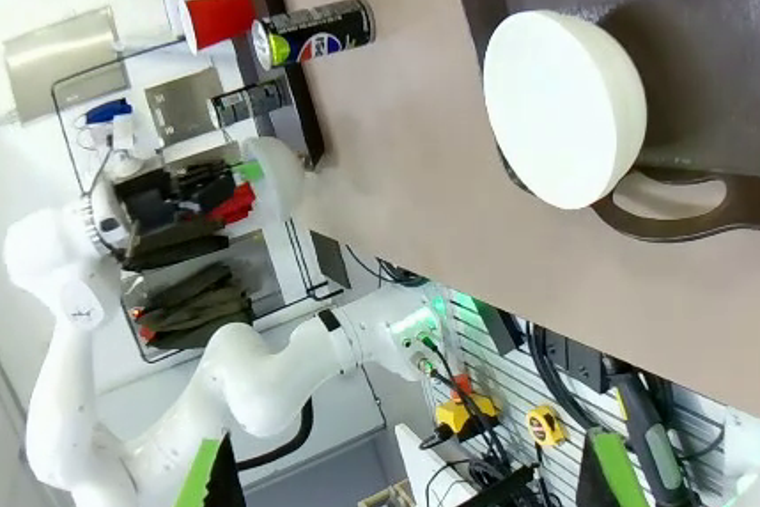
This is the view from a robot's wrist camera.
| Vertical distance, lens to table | 27.0 centimeters |
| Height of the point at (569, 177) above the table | 5.9 centimeters |
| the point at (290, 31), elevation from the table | 8.8 centimeters |
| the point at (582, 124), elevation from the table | 5.9 centimeters |
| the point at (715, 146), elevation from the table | 0.0 centimeters |
